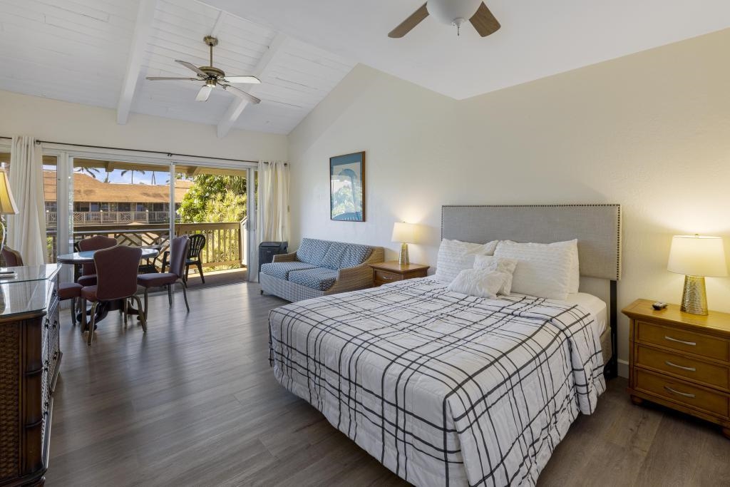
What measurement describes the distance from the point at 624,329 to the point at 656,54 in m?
2.04

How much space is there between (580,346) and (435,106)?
9.39ft

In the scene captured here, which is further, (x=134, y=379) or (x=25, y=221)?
(x=25, y=221)

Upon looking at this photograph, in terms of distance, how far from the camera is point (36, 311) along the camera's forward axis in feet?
4.99

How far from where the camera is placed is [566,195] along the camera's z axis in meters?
3.04

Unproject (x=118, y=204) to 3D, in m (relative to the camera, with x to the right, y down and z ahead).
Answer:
(-3.73, -0.59, 5.48)

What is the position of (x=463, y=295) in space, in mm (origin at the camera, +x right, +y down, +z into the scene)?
(769, 408, 2838)

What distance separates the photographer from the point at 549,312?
90.4 inches

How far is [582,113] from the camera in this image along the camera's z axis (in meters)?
2.93

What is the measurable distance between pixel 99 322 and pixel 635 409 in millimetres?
5092

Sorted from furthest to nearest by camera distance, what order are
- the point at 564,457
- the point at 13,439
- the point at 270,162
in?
the point at 270,162 > the point at 564,457 > the point at 13,439

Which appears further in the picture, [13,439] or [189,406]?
[189,406]

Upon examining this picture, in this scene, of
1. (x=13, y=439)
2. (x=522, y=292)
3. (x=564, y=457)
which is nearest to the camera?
(x=13, y=439)

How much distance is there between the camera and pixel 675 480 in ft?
5.64

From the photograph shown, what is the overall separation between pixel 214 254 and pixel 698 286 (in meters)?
7.25

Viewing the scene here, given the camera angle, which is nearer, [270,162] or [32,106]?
[32,106]

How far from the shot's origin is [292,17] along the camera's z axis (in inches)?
88.4

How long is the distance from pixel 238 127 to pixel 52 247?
312 centimetres

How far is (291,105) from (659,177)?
15.9ft

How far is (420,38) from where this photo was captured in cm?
249

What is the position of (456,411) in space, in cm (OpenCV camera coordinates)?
(35, 65, 140)

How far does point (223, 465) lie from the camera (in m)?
1.83

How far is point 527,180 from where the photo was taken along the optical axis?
329 centimetres
